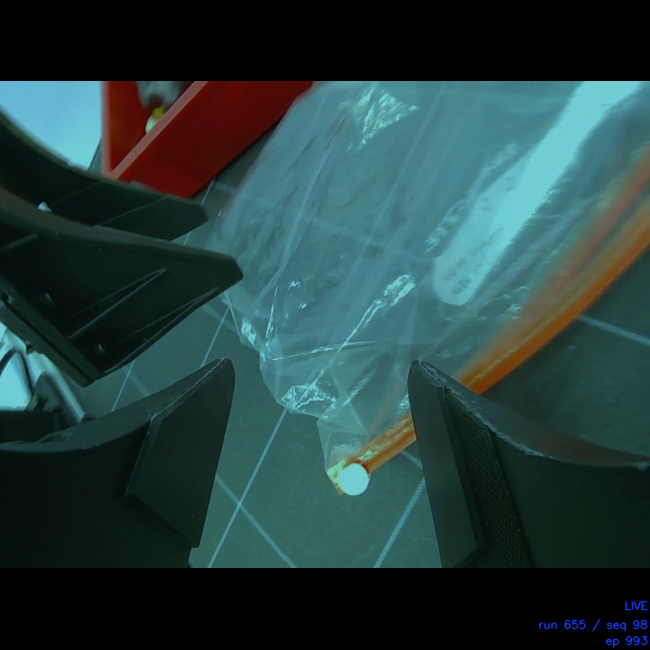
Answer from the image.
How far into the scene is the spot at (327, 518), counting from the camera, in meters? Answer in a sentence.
In camera coordinates, the spot at (327, 518) has a depth of 0.250 meters.
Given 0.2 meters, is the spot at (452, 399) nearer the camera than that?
Yes
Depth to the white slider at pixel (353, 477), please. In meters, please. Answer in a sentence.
The distance from the camera to the white slider at pixel (353, 477) comes out to 0.198 meters.
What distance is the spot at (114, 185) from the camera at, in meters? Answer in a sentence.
The camera sees the spot at (114, 185) at a depth of 0.231 meters.
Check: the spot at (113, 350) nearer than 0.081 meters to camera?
No
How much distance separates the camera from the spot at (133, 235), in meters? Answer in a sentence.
The distance from the camera to the spot at (133, 235) comes out to 0.165 meters.
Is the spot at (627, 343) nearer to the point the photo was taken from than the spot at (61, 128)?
Yes
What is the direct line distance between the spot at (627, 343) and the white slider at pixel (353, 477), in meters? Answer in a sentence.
Measured point to point, the spot at (627, 343) and the white slider at pixel (353, 477) are 0.143 meters apart.
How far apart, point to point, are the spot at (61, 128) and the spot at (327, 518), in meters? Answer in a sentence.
The straight-line distance between the spot at (61, 128) and the spot at (327, 518) is 0.675 meters.
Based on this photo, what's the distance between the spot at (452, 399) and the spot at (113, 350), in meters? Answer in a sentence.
The spot at (452, 399) and the spot at (113, 350) are 0.145 meters apart.
